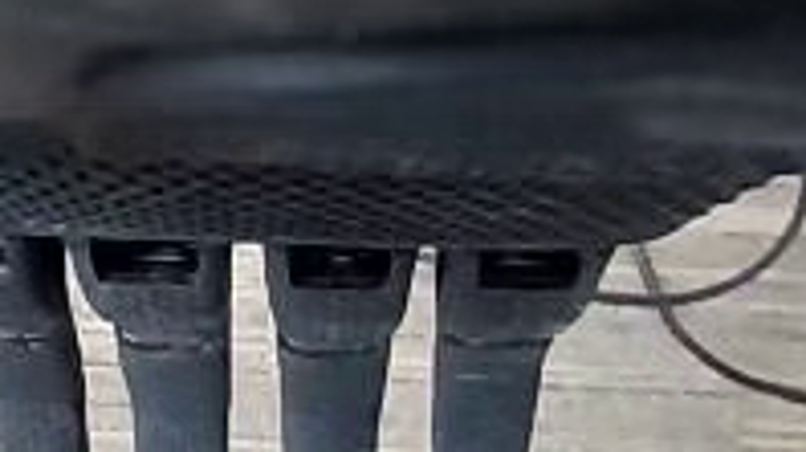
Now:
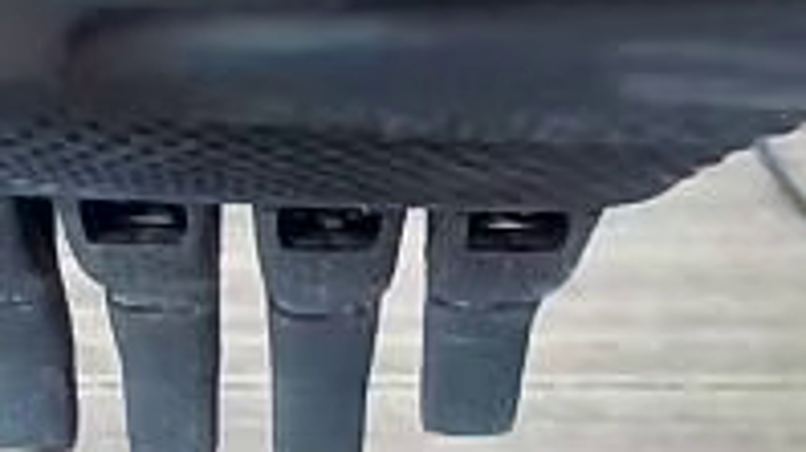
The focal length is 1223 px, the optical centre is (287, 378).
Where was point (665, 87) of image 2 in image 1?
on the gripper
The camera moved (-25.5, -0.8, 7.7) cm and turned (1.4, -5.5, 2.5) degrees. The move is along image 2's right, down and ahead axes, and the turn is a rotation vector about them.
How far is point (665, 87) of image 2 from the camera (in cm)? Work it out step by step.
Same point in image 1: it moves with the camera, so can't triangulate
Depth ~ 7.0 cm
